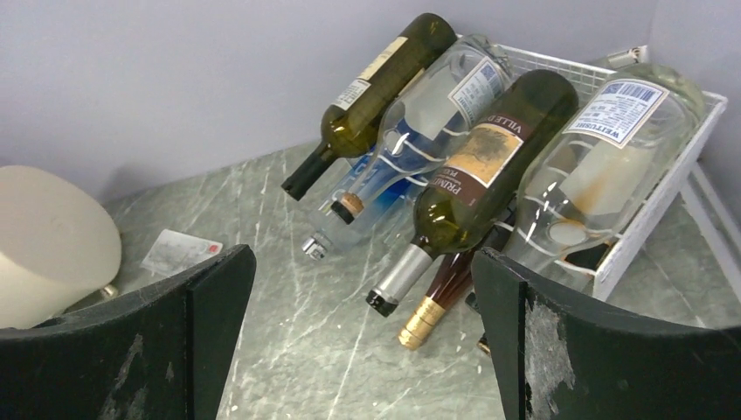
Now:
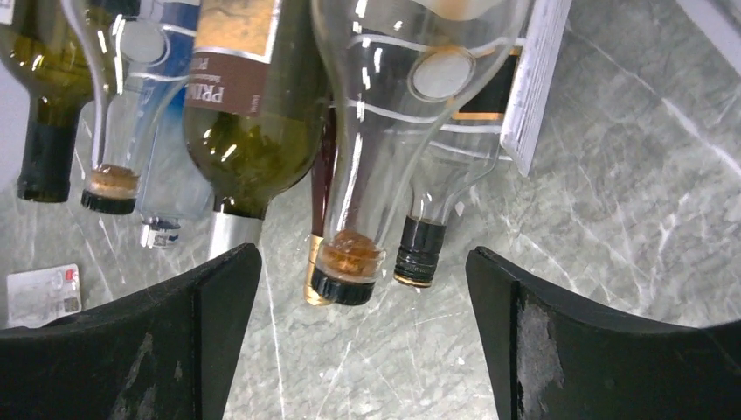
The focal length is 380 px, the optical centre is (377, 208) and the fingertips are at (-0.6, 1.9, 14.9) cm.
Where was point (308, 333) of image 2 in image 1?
[379, 368]
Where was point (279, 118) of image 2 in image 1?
[475, 216]
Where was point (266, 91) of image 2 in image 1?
[479, 200]
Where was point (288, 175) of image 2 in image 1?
[459, 246]
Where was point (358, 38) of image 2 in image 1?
[536, 199]
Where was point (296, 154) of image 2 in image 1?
[468, 239]
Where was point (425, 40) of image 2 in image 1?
[564, 214]
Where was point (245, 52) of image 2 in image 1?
[478, 178]
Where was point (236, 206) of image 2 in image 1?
[426, 246]
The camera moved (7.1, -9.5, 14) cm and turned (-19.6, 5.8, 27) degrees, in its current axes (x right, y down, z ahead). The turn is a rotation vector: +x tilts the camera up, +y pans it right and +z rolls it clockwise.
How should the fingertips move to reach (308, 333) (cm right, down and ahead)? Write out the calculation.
In image 1: (379, 368)
Lens distortion: small
With the camera's turn undone = (379, 368) rotated by (19.6, -5.8, -27) degrees = (381, 226)
Shift in y = 226 − 333 = -107 px
Pixels from centre = 226 − 208 = 18 px
Depth = (focal length × move down − pixels from centre × move ahead) / shift = (380 × (-9.5) − 18 × 14) / (-107) = (-3610 − 252) / (-107) = -3862 / (-107) = 36.1 cm
Right of the camera = (x − centre x) × depth / focal length = (308 − 377) × 36.1 / 380 = -6.6 cm
Down from the camera = (y − centre y) × depth / focal length = (333 − 208) × 36.1 / 380 = 11.9 cm
Offset = (right, down, depth) − fingertips = (-6.6, 11.9, 36.1) − (-0.6, 1.9, 14.9) = (-6.0, 10.0, 21.2) cm
Between the fingers? no
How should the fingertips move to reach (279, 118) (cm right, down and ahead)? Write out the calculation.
In image 1: (475, 216)
Lens distortion: small
With the camera's turn undone = (475, 216) rotated by (19.6, -5.8, -27) degrees = (403, 48)
Shift in x = 403 − 279 = 124 px
Pixels from centre = 403 − 377 = 26 px
Depth = (focal length × move right − pixels from centre × move ahead) / shift = (380 × 7.1 − 26 × 14) / 124 = (2698 − 364) / 124 = 2334 / 124 = 18.8 cm
Right of the camera = (x − centre x) × depth / focal length = (279 − 377) × 18.8 / 380 = -4.8 cm
Down from the camera = (y − centre y) × depth / focal length = (118 − 208) × 18.8 / 380 = -4.5 cm
Offset = (right, down, depth) − fingertips = (-4.8, -4.5, 18.8) − (-0.6, 1.9, 14.9) = (-4.2, -6.4, 3.9) cm
Between the fingers? no
